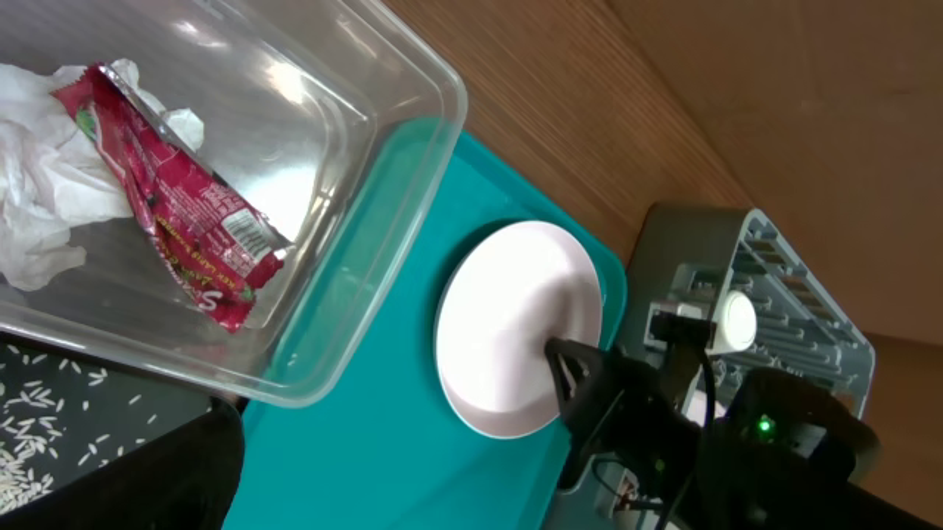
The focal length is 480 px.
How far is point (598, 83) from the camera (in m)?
0.461
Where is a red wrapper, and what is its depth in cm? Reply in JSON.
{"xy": [211, 233], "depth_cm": 26.1}
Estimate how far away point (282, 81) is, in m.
0.293
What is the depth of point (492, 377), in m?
0.415
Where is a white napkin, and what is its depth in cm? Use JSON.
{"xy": [61, 189], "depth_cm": 21.4}
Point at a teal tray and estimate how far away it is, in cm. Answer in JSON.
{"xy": [369, 461], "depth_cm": 35.6}
